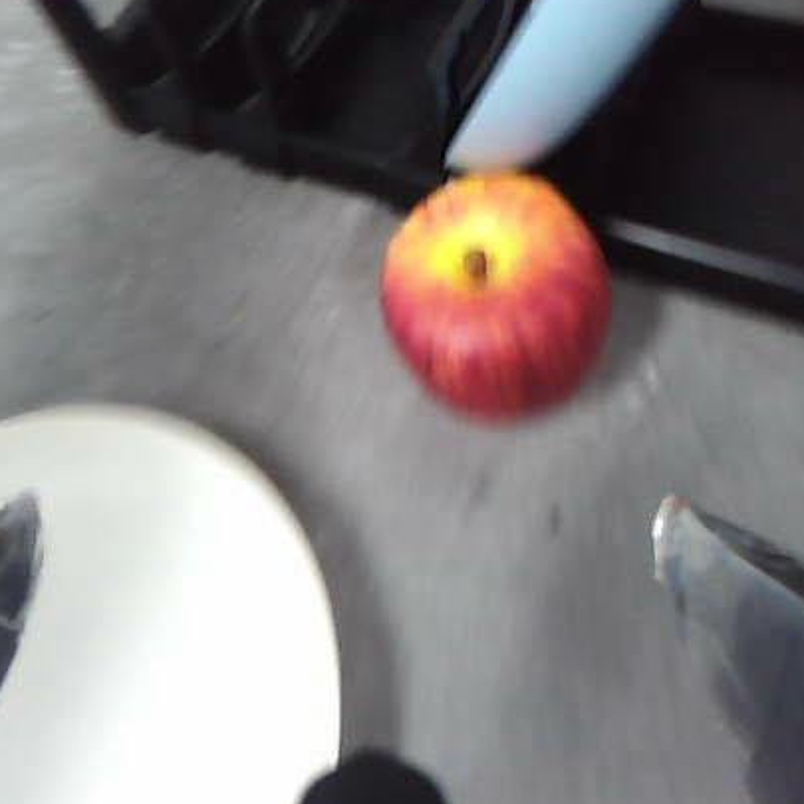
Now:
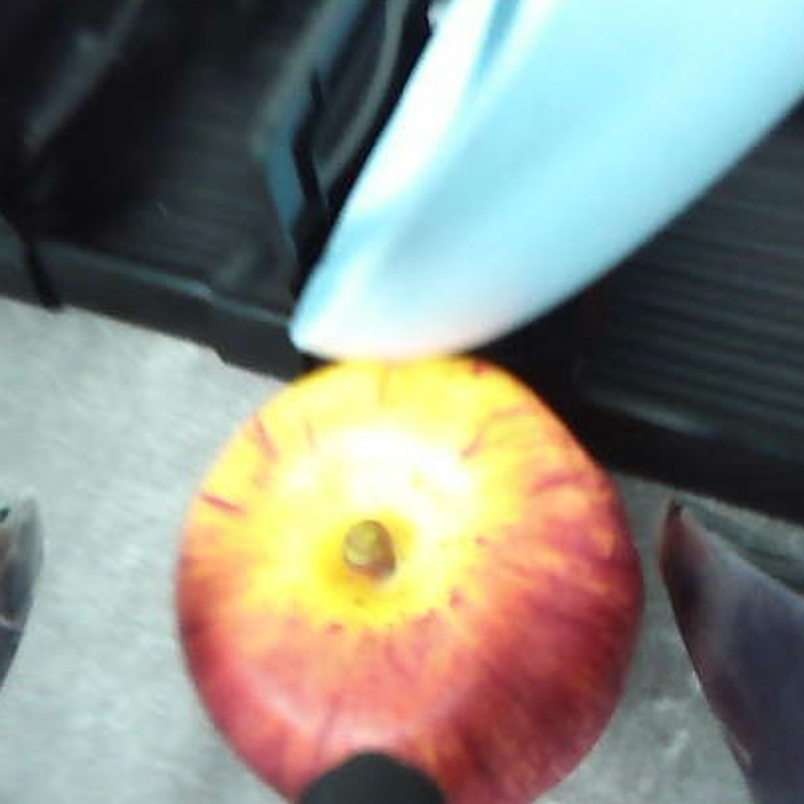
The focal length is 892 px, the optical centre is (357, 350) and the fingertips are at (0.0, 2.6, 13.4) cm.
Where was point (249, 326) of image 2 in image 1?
[406, 187]
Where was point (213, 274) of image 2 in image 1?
[389, 154]
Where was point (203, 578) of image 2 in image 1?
[396, 274]
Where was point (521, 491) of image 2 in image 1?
[549, 236]
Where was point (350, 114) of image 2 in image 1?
[479, 57]
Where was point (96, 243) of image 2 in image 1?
[320, 136]
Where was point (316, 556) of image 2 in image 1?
[450, 266]
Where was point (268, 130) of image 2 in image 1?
[438, 64]
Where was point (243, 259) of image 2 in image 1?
[408, 144]
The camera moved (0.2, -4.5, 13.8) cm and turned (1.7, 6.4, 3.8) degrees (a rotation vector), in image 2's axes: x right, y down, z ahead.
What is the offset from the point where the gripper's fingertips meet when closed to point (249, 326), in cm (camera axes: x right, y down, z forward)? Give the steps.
Same point in image 1: (406, 187)
Lens distortion: small
With the camera's turn undone = (406, 187) rotated by (-1.7, -6.4, -3.8) degrees = (296, 215)
Parallax in y = 215 - 326 = -111 px
Pixels from centre = 215 - 350 = -135 px
Depth = (focal length * move down - pixels from centre * move ahead) / parallax = (892 * (-4.5) - (-135) * 13.8) / (-111) = (-4014 - (-1863)) / (-111) = -2151 / (-111) = 19.4 cm
Right of the camera = (x - centre x) * depth / focal length = (249 - 357) * 19.4 / 892 = -2.3 cm
Down from the camera = (y - centre y) * depth / focal length = (326 - 350) * 19.4 / 892 = -0.5 cm
Offset = (right, down, depth) - fingertips = (-2.3, -0.5, 19.4) - (0.0, 2.6, 13.4) = (-2.3, -3.1, 6.0) cm
Is that point where the fingertips would close? no
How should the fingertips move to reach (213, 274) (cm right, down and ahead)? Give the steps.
Same point in image 1: (389, 154)
Lens distortion: small
With the camera's turn undone = (389, 154) rotated by (-1.7, -6.4, -3.8) degrees = (277, 183)
Parallax in y = 183 - 274 = -91 px
Pixels from centre = 183 - 350 = -167 px
Depth = (focal length * move down - pixels from centre * move ahead) / parallax = (892 * (-4.5) - (-167) * 13.8) / (-91) = (-4014 - (-2304.6)) / (-91) = -1709.4 / (-91) = 18.8 cm
Right of the camera = (x - centre x) * depth / focal length = (213 - 357) * 18.8 / 892 = -3.0 cm
Down from the camera = (y - centre y) * depth / focal length = (274 - 350) * 18.8 / 892 = -1.6 cm
Offset = (right, down, depth) - fingertips = (-3.0, -1.6, 18.8) - (0.0, 2.6, 13.4) = (-3.0, -4.2, 5.4) cm
Is that point where the fingertips would close? no
